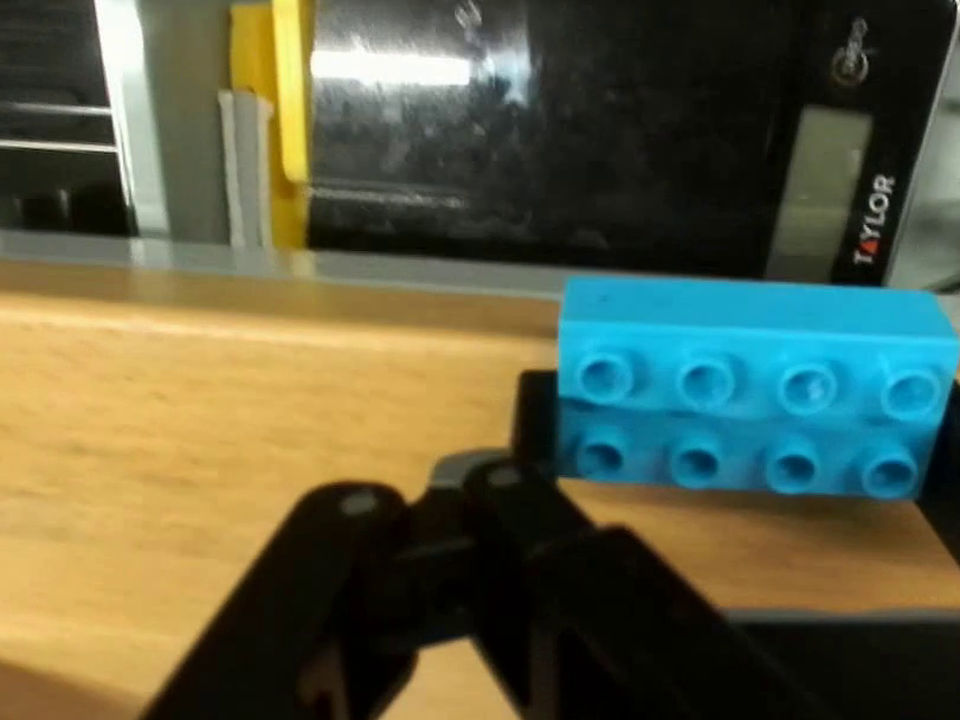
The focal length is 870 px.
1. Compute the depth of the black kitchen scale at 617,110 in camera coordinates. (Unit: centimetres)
It's 28.8 cm away.
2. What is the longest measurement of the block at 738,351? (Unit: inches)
2.5 in.
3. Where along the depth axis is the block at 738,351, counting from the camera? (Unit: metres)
The block at 738,351 sits about 0.141 m away.
